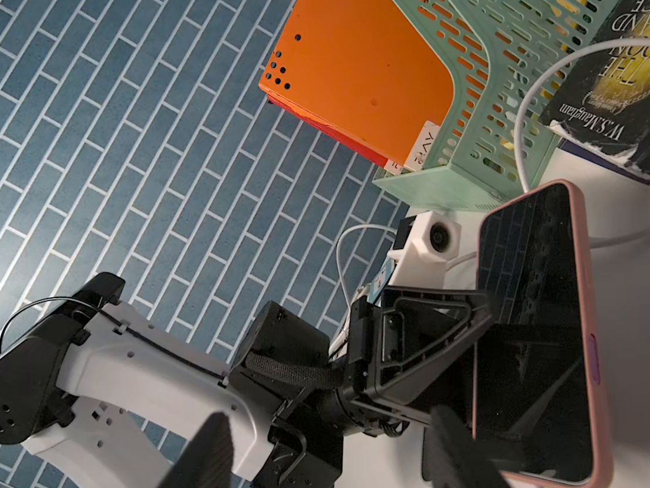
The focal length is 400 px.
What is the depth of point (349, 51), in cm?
52.2
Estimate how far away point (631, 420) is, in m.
0.21
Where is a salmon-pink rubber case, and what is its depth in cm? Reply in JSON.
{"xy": [595, 484], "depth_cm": 15.5}
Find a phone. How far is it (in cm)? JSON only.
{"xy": [540, 425], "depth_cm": 18.1}
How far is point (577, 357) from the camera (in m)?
0.18
